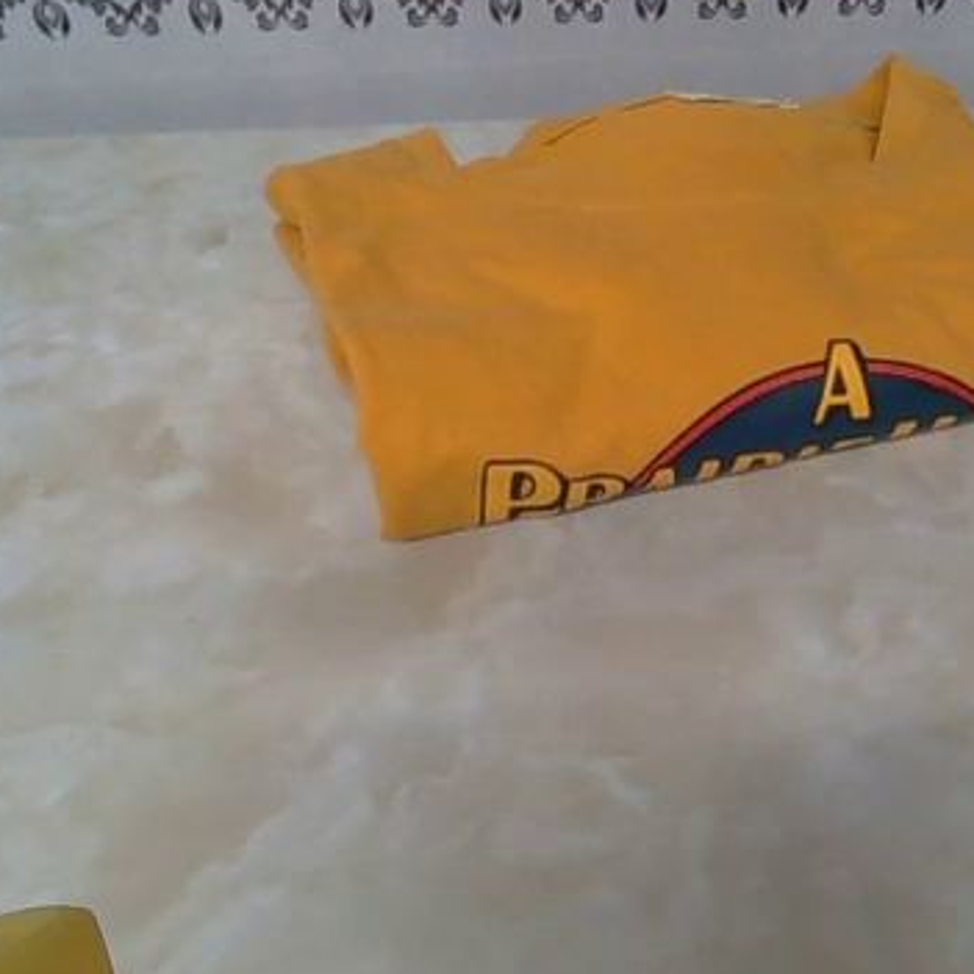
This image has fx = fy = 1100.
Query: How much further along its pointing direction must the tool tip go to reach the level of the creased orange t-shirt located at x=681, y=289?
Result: 9.2 inches
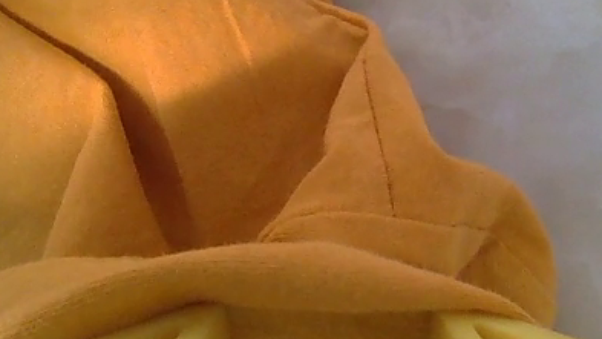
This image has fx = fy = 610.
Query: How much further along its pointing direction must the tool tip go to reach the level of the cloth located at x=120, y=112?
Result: 2.0 inches
